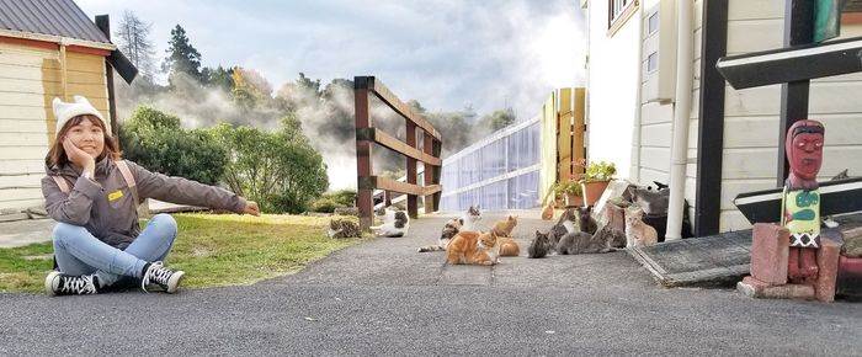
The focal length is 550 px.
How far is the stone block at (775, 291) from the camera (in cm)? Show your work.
Edges: (736, 284), (814, 296)
Physical span ≈ 29.8 cm
Span in the image = √((814 - 736)² + (296 - 284)²) = 79 px
Distance = focal length · physical span / span in the image = 550 · 29.8 / 79 = 207.5 cm
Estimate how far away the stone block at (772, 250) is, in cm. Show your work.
Edges: (772, 223), (768, 285)
Physical span ≈ 23.7 cm
Span in the image = √((772 - 768)² + (285 - 223)²) = 62 px
Distance = focal length · physical span / span in the image = 550 · 23.7 / 62 = 210.2 cm
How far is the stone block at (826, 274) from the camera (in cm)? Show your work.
Edges: (830, 239), (822, 301)
Physical span ≈ 23.7 cm
Span in the image = √((830 - 822)² + (301 - 239)²) = 63 px
Distance = focal length · physical span / span in the image = 550 · 23.7 / 63 = 206.9 cm
